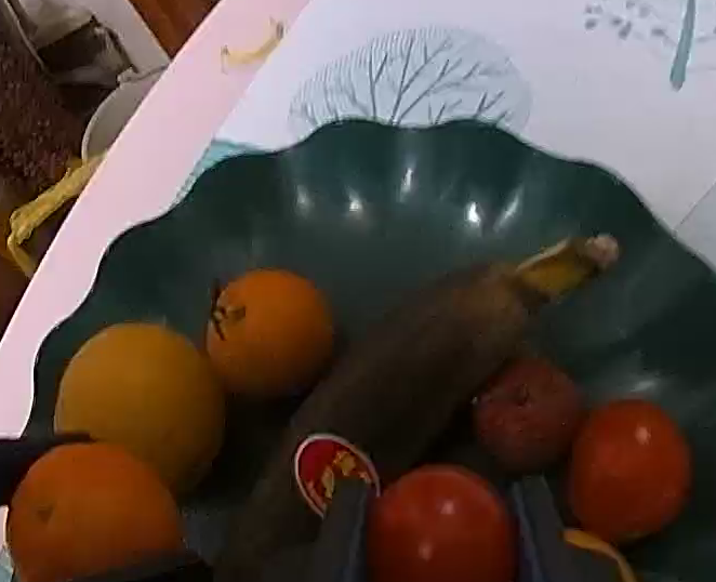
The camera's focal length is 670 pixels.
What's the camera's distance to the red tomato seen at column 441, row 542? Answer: approximately 103 mm
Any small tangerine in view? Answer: yep
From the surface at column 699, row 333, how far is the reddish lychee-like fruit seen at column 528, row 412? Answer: approximately 53 mm
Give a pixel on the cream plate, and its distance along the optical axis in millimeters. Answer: cream plate not found
